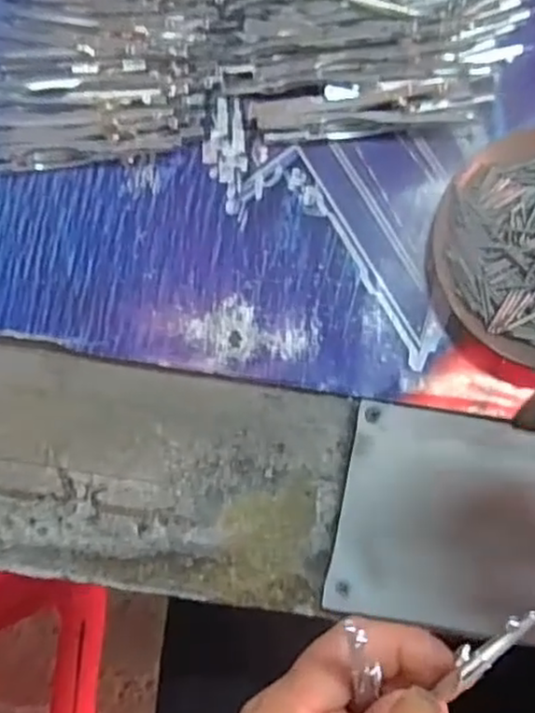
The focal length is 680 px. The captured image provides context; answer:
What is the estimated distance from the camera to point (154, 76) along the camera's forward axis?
34.3cm

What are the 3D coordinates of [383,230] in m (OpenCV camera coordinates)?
(0.059, -0.062, 0.335)

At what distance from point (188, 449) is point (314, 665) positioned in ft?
0.434

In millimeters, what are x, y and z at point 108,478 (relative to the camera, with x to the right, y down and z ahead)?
(-72, 58, 331)

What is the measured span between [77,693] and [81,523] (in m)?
0.607

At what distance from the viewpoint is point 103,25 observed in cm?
34.8

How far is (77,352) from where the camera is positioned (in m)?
0.342

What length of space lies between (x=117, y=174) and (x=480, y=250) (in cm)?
18.5

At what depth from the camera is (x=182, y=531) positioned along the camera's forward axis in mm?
322

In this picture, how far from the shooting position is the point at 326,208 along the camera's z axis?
1.122 ft

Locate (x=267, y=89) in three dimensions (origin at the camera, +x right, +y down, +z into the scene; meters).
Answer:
(0.002, -0.134, 0.351)

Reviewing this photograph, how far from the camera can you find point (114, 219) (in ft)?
1.167

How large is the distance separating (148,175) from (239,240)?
0.058 meters

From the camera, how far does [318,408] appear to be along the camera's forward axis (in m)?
0.323

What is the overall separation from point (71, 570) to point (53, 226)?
6.57 inches

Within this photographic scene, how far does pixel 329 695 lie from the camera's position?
0.218 meters

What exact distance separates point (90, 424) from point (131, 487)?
0.036 m

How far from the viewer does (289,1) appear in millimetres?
357
